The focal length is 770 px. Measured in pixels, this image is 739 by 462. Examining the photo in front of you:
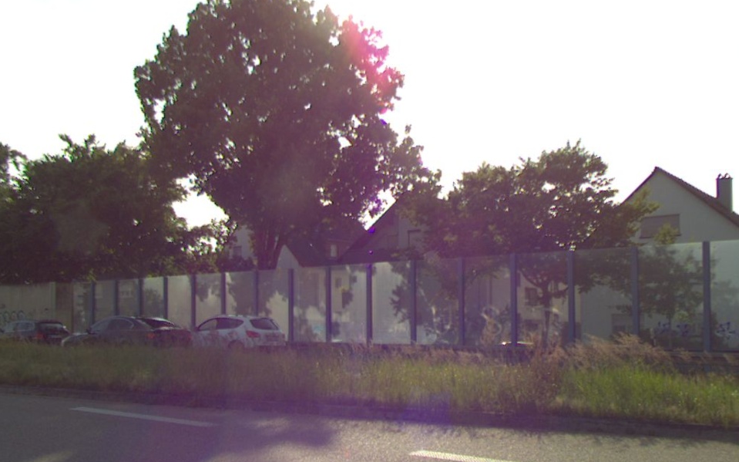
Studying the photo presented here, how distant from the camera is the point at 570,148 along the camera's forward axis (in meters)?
29.5

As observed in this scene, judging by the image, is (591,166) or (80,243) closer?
(591,166)

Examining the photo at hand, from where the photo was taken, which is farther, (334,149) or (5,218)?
(5,218)

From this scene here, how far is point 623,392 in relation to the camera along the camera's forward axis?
914 centimetres

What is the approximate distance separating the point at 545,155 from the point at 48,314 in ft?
87.1

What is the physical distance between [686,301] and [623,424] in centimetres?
1831

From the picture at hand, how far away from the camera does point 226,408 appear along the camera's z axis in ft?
35.7

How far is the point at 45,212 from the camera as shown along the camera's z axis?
1781 inches

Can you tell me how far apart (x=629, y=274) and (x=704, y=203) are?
1943cm

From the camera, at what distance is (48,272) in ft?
156

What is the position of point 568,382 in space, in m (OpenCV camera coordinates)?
(2.58, 1.92, 9.91)

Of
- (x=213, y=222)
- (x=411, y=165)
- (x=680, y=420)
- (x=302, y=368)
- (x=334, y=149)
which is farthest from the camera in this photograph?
(x=213, y=222)

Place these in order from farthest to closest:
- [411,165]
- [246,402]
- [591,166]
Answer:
[411,165]
[591,166]
[246,402]

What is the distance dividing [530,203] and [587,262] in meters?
2.92

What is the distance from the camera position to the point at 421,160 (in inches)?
1450

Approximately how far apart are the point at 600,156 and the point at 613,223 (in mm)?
2719

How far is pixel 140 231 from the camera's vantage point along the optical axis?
145 ft

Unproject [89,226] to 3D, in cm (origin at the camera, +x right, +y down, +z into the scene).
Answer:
(-1516, -24, 4139)

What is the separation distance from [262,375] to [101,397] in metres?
2.93

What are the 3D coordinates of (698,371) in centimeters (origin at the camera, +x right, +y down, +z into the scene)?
(421, 175, 979)

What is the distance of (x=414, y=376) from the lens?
1109cm

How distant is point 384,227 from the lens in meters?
54.6

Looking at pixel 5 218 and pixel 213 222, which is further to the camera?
pixel 5 218
